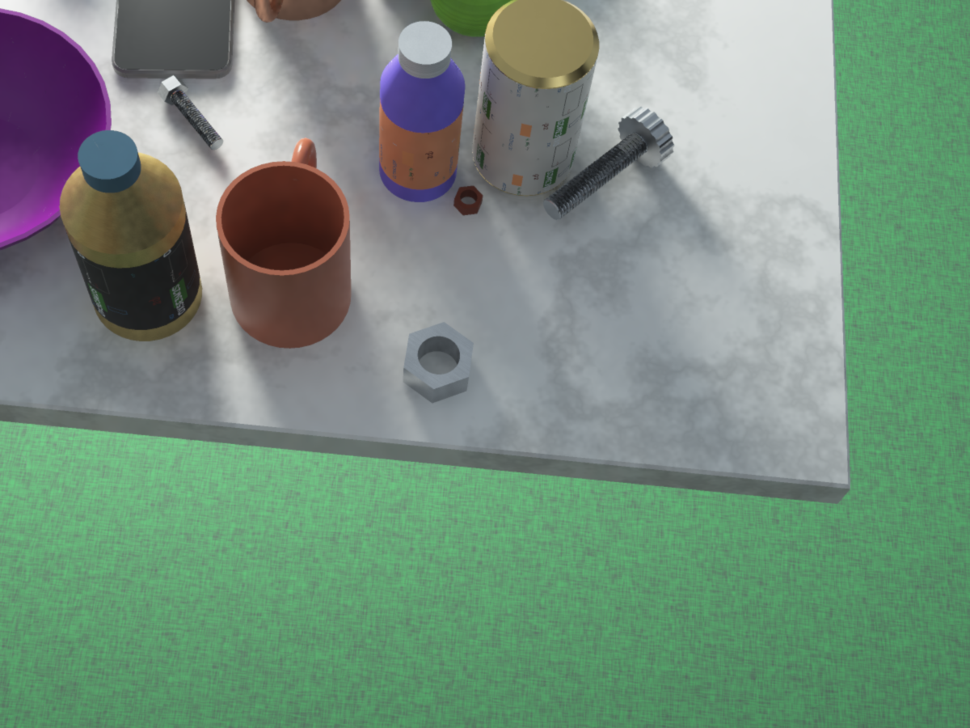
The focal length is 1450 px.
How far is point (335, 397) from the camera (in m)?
0.854
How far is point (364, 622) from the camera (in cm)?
167.1
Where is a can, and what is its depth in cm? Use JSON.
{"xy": [533, 94], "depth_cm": 82.3}
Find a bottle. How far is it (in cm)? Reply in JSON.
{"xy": [420, 115], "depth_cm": 83.4}
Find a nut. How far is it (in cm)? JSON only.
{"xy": [440, 343], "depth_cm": 86.3}
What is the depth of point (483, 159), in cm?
90.7
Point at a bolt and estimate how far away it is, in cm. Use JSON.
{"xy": [634, 146], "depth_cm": 91.7}
